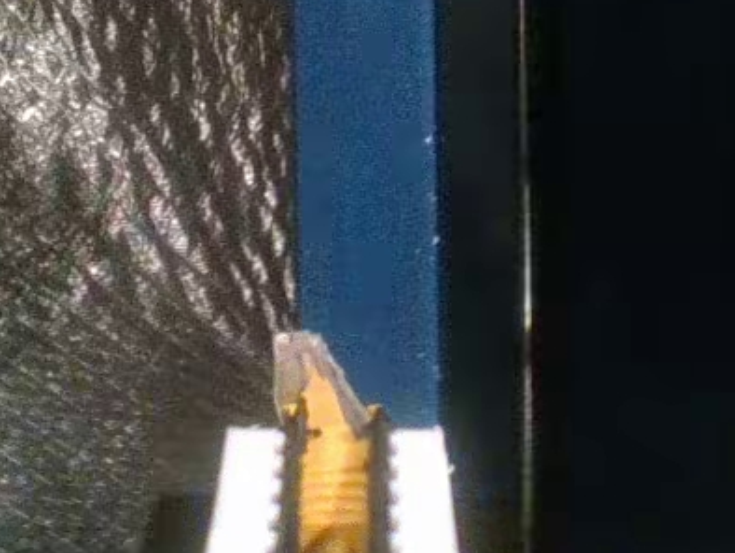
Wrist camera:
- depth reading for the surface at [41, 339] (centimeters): 26.9
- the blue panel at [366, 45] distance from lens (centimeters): 33.7
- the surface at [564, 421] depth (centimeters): 34.6
